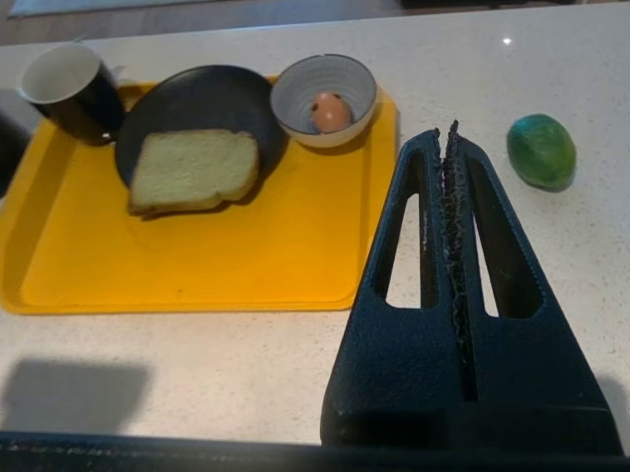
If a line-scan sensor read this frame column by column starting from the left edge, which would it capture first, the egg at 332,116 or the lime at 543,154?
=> the egg
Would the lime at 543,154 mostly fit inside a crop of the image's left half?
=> no
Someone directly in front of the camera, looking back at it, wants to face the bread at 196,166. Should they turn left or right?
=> right
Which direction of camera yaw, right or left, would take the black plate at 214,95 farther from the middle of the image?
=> right
